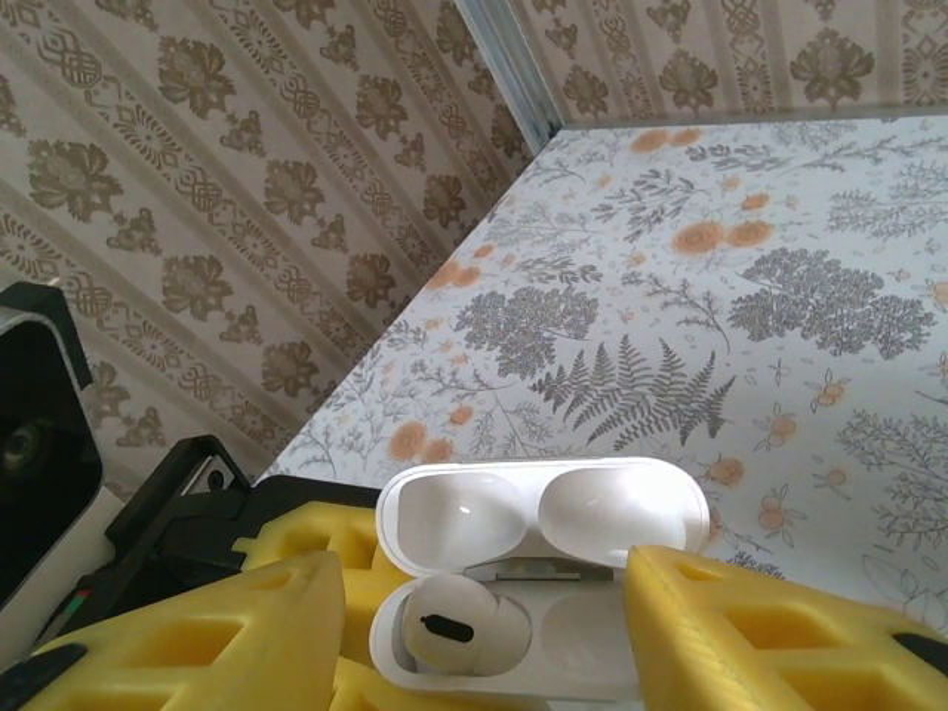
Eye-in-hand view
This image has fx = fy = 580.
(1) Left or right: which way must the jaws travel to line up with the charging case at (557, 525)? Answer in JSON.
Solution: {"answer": "right"}
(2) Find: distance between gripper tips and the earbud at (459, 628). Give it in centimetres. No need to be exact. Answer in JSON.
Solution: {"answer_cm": 1}
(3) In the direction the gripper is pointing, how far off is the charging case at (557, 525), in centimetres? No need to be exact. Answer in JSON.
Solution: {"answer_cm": 1}
